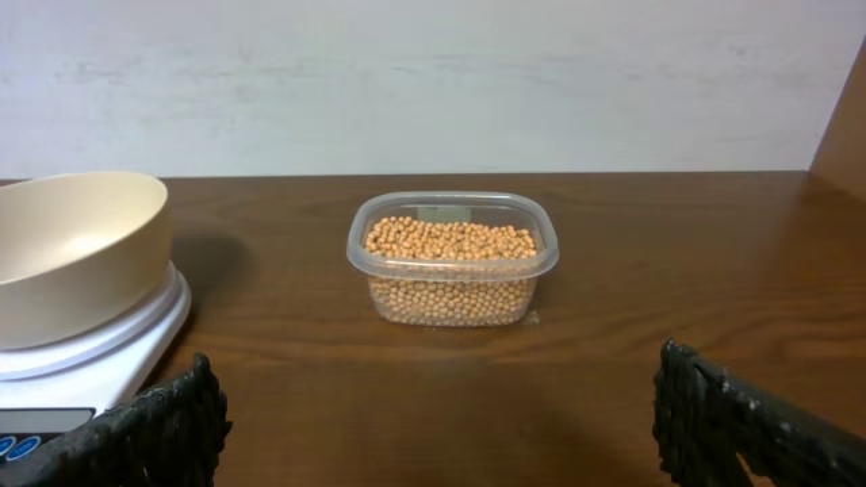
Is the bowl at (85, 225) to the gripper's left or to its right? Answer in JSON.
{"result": "left"}
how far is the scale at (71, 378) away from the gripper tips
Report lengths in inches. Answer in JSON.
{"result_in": 11.8}
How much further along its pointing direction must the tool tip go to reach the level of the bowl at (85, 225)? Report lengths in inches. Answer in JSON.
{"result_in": 10.4}
